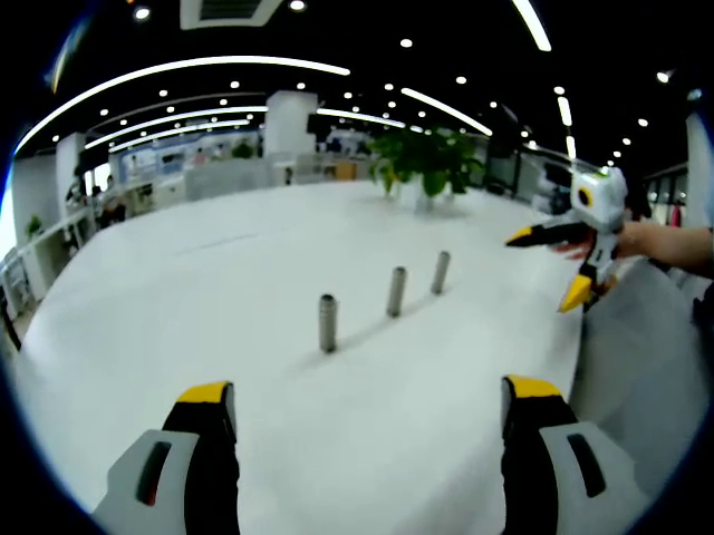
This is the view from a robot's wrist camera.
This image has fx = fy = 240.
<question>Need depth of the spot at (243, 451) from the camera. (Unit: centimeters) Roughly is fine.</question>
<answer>Approx. 11 cm</answer>
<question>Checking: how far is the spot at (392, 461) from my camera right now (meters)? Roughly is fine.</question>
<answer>Approx. 0.12 m</answer>
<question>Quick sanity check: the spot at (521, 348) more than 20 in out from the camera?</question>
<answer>No</answer>
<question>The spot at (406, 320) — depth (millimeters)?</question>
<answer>Approx. 254 mm</answer>
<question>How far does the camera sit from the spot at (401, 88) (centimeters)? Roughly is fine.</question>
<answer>Approx. 391 cm</answer>
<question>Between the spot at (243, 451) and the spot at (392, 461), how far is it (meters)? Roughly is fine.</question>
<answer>Approx. 0.10 m</answer>
